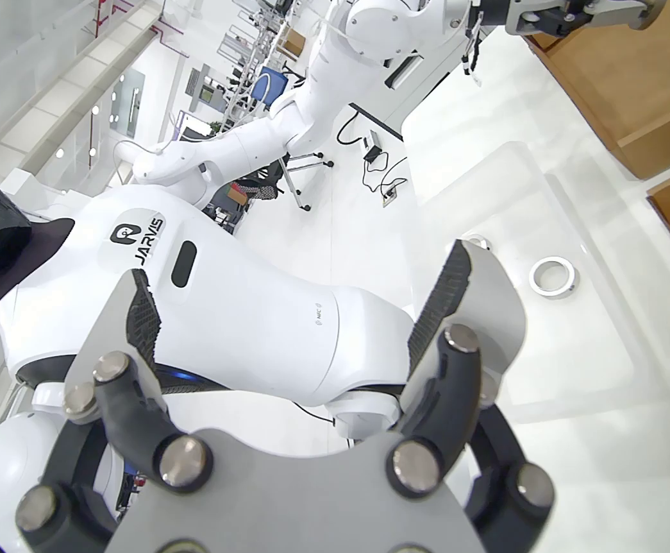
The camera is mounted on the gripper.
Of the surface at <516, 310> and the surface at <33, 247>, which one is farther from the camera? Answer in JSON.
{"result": "surface at <33, 247>"}
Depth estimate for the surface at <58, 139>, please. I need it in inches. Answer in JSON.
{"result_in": 155.1}
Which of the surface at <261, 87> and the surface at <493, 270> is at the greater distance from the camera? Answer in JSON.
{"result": "surface at <261, 87>"}
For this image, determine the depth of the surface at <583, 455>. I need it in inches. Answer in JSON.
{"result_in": 12.4}
